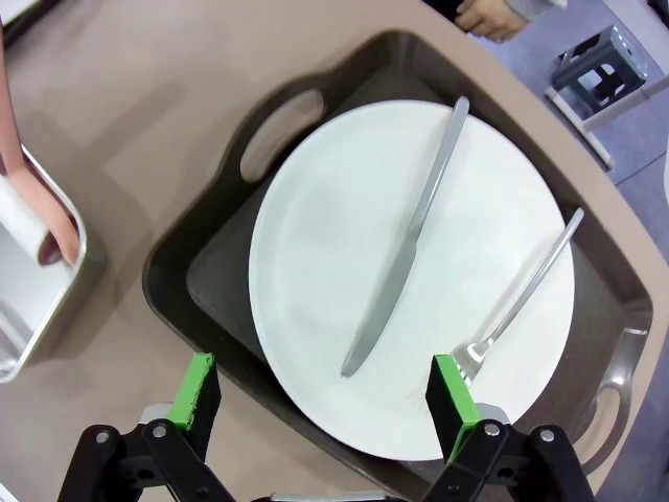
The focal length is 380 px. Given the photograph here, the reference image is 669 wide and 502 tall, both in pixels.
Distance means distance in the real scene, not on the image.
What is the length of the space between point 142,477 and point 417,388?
0.197 meters

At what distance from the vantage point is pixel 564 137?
1.069 ft

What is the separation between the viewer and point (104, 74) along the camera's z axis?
0.246 meters

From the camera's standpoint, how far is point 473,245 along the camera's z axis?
26.6 centimetres

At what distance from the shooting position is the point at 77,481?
6.6 cm

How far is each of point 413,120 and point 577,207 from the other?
0.557 ft

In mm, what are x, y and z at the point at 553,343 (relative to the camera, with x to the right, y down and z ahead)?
(174, 68, 264)

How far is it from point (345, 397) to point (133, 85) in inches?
11.18

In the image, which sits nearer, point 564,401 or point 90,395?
point 90,395

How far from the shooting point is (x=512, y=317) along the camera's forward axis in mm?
260

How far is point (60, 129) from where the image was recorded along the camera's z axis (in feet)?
0.769

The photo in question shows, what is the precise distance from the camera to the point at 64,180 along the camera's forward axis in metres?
0.232

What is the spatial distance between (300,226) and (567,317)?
22.4 centimetres

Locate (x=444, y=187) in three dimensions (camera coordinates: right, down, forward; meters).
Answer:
(0.080, -0.052, 0.268)

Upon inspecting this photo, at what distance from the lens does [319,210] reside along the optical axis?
24.2 cm

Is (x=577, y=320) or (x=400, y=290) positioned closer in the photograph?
(x=400, y=290)

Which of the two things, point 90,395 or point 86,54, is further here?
point 86,54

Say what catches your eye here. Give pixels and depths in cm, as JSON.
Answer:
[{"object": "knife", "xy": [408, 241], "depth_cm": 25.6}, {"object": "fork", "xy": [524, 293], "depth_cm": 26.5}]
